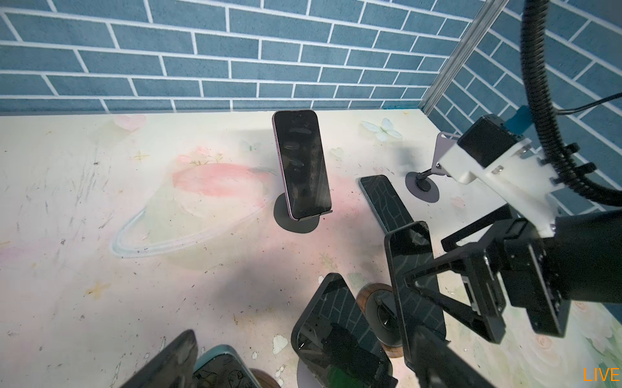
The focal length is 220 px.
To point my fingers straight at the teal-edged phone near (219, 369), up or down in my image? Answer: down
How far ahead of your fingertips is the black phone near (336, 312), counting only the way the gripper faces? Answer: 75 mm
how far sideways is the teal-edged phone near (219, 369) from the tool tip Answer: left 52 mm
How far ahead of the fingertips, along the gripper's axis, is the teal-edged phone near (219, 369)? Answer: 22 mm
